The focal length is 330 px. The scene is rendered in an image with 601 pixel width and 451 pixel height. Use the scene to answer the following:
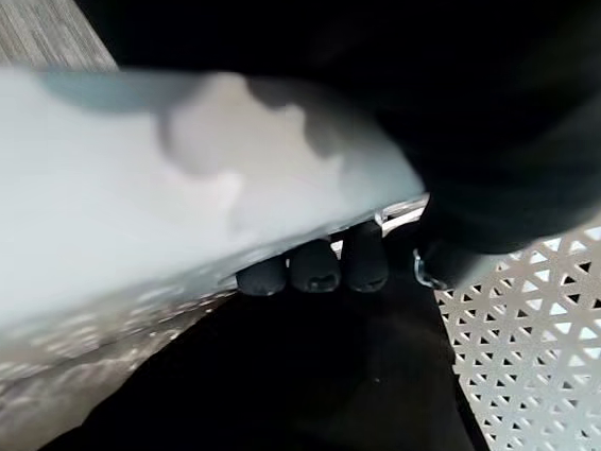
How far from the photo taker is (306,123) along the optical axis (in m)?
0.07

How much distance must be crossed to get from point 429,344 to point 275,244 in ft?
0.25

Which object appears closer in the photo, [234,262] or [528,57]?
[528,57]

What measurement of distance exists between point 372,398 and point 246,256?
60 mm

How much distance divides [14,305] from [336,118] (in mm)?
65

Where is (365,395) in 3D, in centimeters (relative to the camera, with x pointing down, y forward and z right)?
(5.1, 9.6, 1.9)

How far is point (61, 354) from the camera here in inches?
3.89

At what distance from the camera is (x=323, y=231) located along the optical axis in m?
0.08

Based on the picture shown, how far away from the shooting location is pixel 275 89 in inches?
2.63

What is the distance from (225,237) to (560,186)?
6.2 cm

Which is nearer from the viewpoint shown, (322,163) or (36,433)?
(322,163)

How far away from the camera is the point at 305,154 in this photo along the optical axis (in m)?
0.07

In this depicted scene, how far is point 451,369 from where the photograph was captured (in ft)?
0.38

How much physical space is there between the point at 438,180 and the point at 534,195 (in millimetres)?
18

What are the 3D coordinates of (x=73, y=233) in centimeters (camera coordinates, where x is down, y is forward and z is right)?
(0.1, 4.9, -3.4)

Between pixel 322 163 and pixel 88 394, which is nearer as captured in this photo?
pixel 322 163

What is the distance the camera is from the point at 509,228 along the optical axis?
74 mm

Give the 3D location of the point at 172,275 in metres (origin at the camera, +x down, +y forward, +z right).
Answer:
(0.009, 0.061, -0.024)

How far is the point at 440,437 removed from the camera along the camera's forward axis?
9.4cm

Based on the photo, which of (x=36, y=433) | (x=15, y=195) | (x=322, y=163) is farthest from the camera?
(x=36, y=433)

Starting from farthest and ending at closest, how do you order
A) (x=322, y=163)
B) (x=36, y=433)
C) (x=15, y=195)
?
(x=36, y=433)
(x=322, y=163)
(x=15, y=195)

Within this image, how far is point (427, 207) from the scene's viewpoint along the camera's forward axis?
0.09 meters

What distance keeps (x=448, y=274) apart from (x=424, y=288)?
4.1 centimetres
